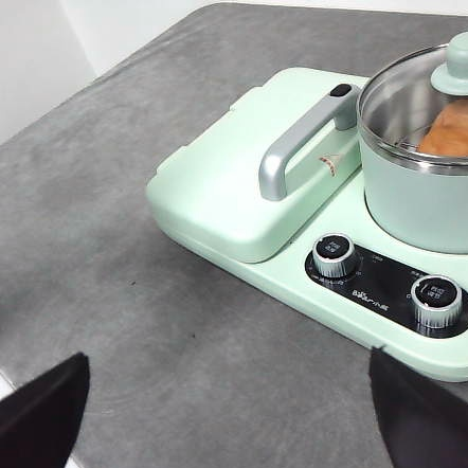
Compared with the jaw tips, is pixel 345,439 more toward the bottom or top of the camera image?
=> Pixel 345,439 is closer to the bottom edge than the jaw tips.
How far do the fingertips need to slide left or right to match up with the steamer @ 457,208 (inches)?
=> Estimate: 6.3in right.
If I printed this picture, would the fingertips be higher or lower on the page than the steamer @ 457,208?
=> The fingertips are lower in the picture.
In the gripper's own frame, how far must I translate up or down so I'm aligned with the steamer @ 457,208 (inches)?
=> Move the gripper 0.8in down.
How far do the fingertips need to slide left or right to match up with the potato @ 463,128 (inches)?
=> Estimate: 6.6in right.
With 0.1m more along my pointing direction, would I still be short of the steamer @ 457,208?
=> Yes
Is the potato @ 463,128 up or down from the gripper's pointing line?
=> Shift up.
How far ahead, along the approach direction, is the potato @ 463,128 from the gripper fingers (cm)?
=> 24.7cm in the pointing direction.
